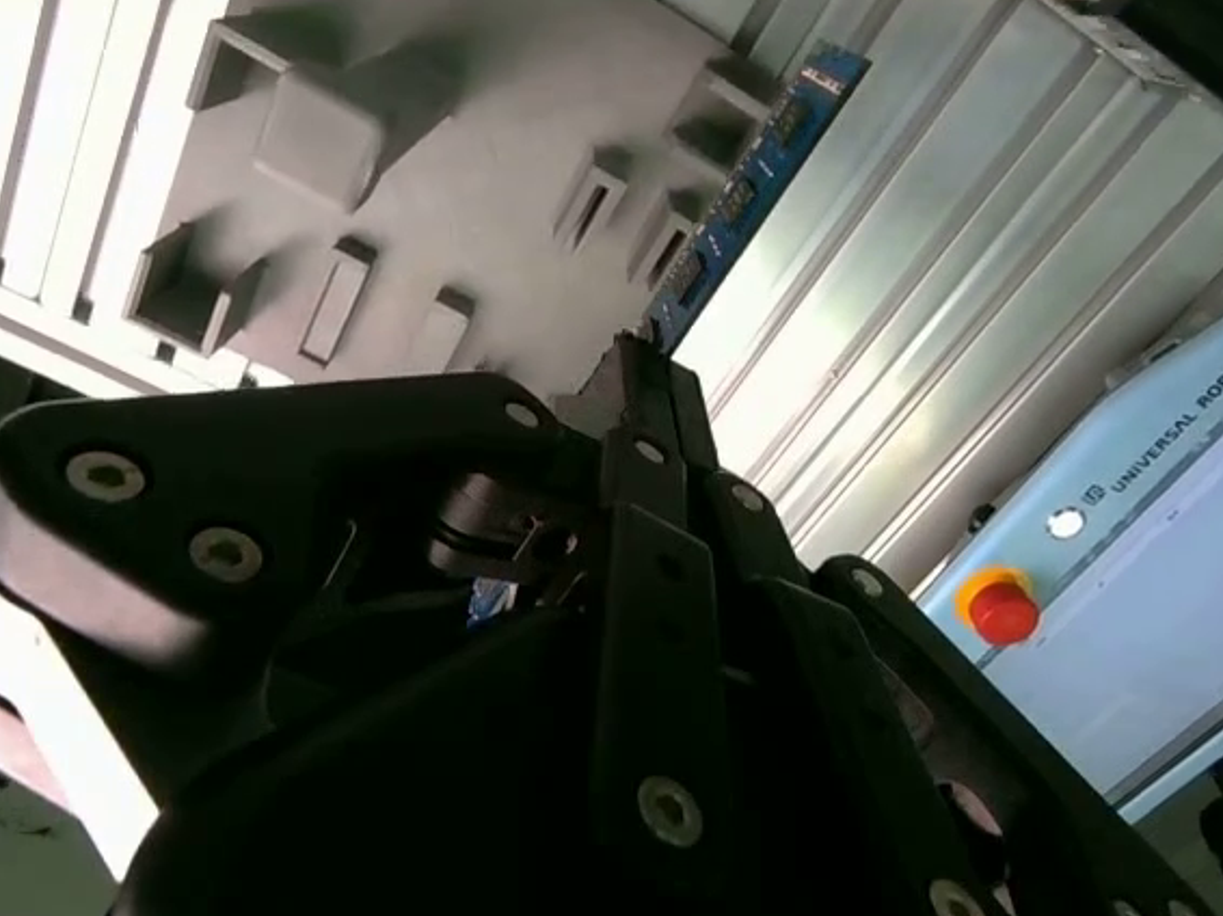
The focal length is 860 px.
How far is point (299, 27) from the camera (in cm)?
32.3
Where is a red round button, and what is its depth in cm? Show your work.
Position in the image: (1003, 614)
Edge pixels: (981, 592), (1027, 638)
Size in the image = sqrt((1027 - 981)^2 + (638 - 592)^2) = 65 px
True size: about 2.9 cm
Distance from the camera = focal length * true size / size in the image = 860 * 2.9 / 65 = 38.4 cm
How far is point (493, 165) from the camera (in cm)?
34.8
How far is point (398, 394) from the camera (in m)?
0.108
